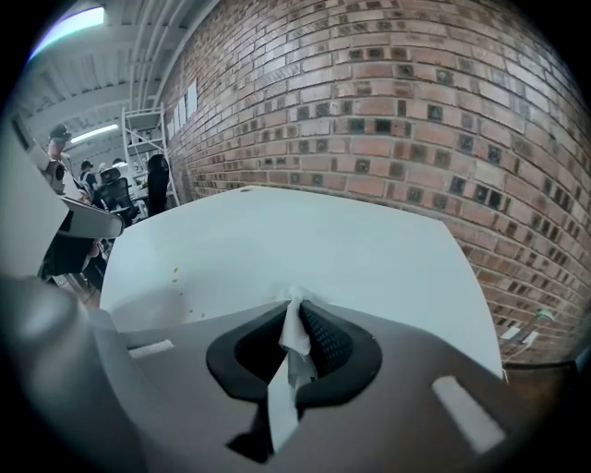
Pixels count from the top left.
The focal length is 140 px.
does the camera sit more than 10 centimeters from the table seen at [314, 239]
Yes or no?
Yes.
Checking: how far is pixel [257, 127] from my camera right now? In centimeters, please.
The camera is 51.5 centimeters from pixel [257, 127].
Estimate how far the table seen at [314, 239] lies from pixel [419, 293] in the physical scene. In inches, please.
roughly 6.4 inches
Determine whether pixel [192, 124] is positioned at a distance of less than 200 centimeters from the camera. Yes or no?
Yes.
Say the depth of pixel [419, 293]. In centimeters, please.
About 12.2 centimeters.
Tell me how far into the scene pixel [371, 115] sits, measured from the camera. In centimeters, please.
The camera is 29.5 centimeters from pixel [371, 115].
